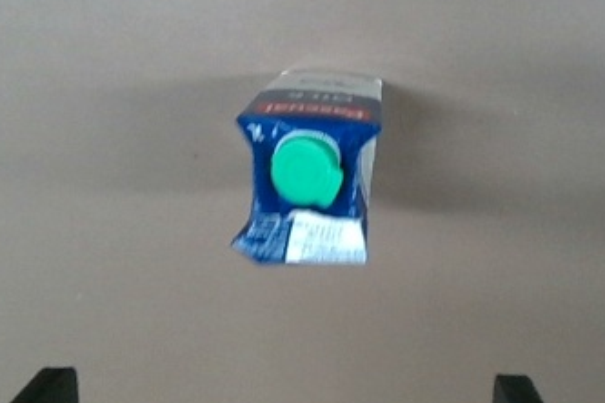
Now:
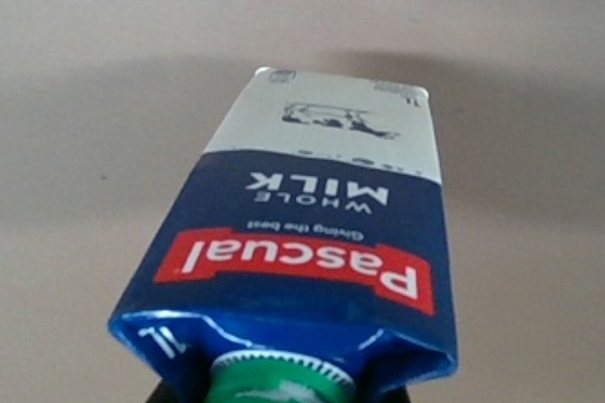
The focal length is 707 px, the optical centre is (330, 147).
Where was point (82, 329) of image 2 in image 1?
[160, 281]
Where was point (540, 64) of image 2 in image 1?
[541, 89]
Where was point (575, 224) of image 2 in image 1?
[562, 217]
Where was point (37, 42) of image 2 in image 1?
[158, 45]
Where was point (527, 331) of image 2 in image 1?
[521, 305]
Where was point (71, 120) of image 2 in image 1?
[176, 107]
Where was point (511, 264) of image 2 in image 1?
[511, 247]
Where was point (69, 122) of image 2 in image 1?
[175, 109]
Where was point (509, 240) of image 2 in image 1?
[510, 227]
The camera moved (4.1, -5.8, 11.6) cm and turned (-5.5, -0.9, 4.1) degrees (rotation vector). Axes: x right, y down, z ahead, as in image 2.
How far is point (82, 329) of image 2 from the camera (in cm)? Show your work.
In image 1: (160, 281)
Lens distortion: small
Without the rotation = (160, 281) rotated by (5.5, 0.9, -4.1) degrees = (181, 223)
Shift in y = 223 - 329 = -106 px
Pixels from centre = 223 - 147 = 76 px
Depth = (focal length * move down - pixels from centre * move ahead) / shift = (707 * (-5.8) - 76 * 11.6) / (-106) = (-4100.6 - 881.6) / (-106) = -4982.2 / (-106) = 47.0 cm
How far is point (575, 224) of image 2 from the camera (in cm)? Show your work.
In image 1: (562, 217)
Lens distortion: small
Without the rotation = (562, 217) rotated by (5.5, 0.9, -4.1) degrees = (575, 132)
Shift in y = 132 - 224 = -92 px
Pixels from centre = 132 - 147 = -15 px
Depth = (focal length * move down - pixels from centre * move ahead) / shift = (707 * (-5.8) - (-15) * 11.6) / (-92) = (-4100.6 - (-174)) / (-92) = -3926.6 / (-92) = 42.7 cm
